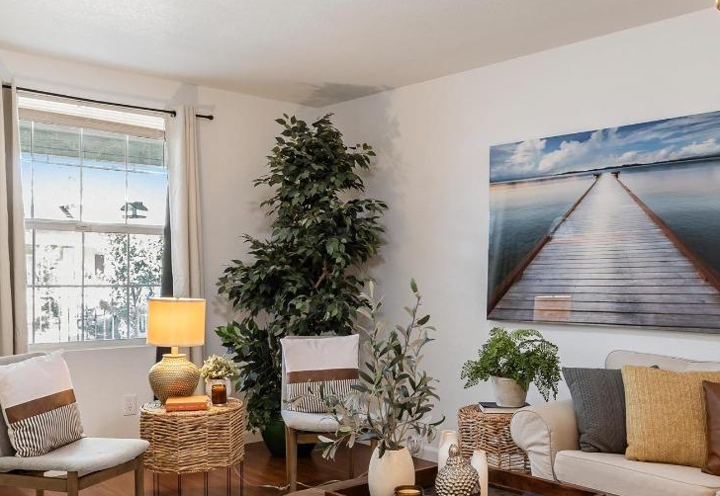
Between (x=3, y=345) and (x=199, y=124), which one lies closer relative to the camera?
(x=3, y=345)

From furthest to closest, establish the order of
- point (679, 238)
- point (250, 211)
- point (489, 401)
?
point (250, 211)
point (489, 401)
point (679, 238)

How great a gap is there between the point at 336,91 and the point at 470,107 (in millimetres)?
1026

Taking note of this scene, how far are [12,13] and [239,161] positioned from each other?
6.56ft

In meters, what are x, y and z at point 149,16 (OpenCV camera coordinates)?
(-1.05, -1.14, 3.76)

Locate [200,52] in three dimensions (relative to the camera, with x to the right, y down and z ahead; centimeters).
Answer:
(-94, -111, 438)

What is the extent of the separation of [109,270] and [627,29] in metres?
3.29

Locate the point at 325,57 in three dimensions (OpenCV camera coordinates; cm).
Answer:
(-22, -111, 454)

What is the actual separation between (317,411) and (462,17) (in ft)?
7.24

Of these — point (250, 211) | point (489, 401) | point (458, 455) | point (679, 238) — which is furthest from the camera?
point (250, 211)

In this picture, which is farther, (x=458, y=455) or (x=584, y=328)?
(x=584, y=328)

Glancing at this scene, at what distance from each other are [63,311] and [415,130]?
2.59 m

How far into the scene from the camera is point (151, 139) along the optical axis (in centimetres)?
495

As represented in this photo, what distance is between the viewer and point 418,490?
7.72 feet

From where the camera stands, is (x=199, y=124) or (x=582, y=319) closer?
(x=582, y=319)

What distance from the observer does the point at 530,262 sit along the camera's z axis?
4417 mm

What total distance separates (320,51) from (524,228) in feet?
5.10

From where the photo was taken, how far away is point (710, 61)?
3828 millimetres

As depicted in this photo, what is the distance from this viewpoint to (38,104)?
14.5 ft

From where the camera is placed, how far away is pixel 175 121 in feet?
16.2

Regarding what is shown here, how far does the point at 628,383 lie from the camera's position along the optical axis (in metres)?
3.28

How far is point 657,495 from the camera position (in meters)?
2.89

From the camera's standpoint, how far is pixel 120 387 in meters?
4.64
